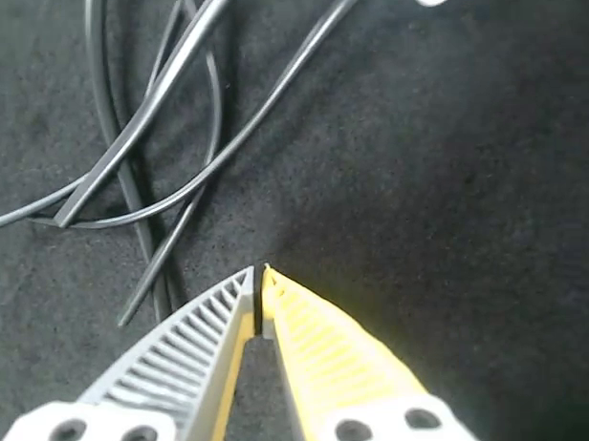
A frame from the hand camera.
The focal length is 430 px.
Prompt: Compute the depth of pixel (182, 320) in camera coordinates.
A: 100 mm B: 180 mm
Response: A

Prompt: Report the depth value at pixel (31, 320).
A: 82 mm B: 149 mm C: 45 mm
Response: B

Prompt: How far off is pixel (118, 15) from whoever took this picture?
A: 213 mm B: 130 mm
Response: B

Prompt: What's the camera's distance to pixel (328, 57)?
A: 120 mm B: 61 mm
Response: A

Prompt: How far into the scene is pixel (476, 141), counting from the camera?
A: 237 mm B: 116 mm
Response: B

Prompt: So how far away from us is pixel (169, 281) in this picture?
A: 251 mm B: 137 mm C: 75 mm D: 459 mm
Response: B

Prompt: For this image, determine the depth of pixel (396, 60).
A: 117 mm B: 182 mm
Response: A

